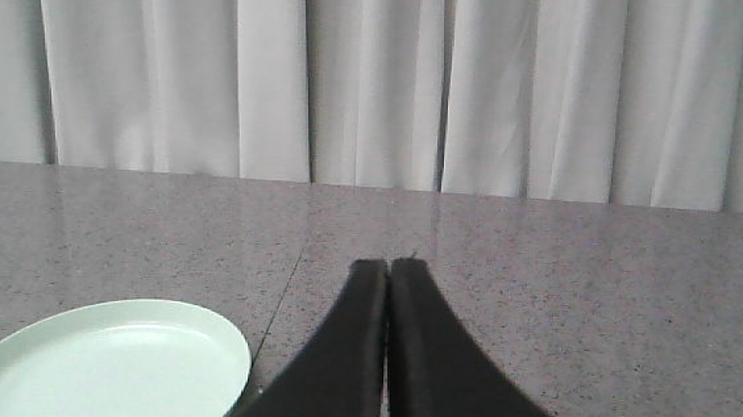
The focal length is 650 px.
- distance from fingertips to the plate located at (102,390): 386 mm
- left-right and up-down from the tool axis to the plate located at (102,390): 186 mm to the left, then 235 mm down
